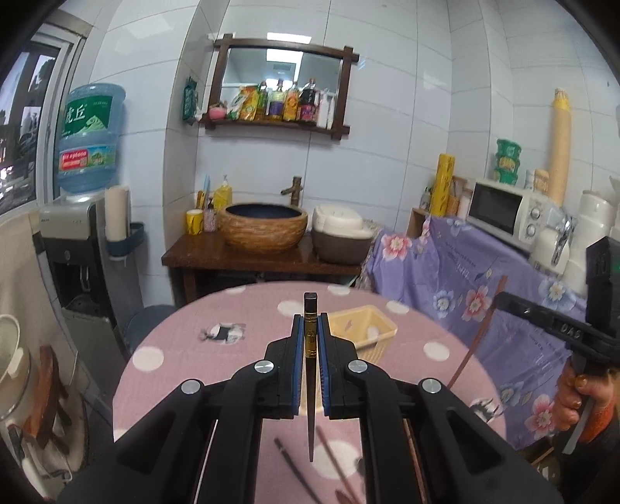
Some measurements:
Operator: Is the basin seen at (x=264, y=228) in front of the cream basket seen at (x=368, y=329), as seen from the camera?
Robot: No
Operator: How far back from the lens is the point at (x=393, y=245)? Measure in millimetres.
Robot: Looks like 936 mm.
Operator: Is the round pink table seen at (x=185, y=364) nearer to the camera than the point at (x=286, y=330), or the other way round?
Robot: The round pink table seen at (x=185, y=364), I think.
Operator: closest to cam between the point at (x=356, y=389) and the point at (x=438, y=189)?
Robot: It looks like the point at (x=356, y=389) is nearer.
